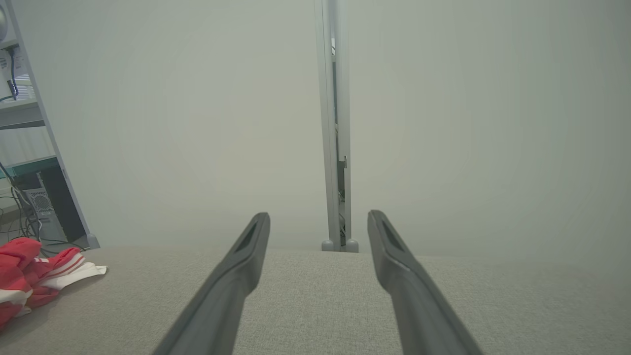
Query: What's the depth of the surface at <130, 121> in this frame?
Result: The depth of the surface at <130, 121> is 73.8 centimetres.
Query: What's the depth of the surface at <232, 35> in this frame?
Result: The depth of the surface at <232, 35> is 60.8 centimetres.
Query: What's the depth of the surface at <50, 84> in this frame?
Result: The depth of the surface at <50, 84> is 75.1 centimetres.
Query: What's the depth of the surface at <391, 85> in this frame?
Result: The depth of the surface at <391, 85> is 58.1 centimetres.
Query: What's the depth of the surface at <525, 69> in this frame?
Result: The depth of the surface at <525, 69> is 51.3 centimetres.
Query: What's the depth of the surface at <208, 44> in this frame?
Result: The depth of the surface at <208, 44> is 62.6 centimetres.
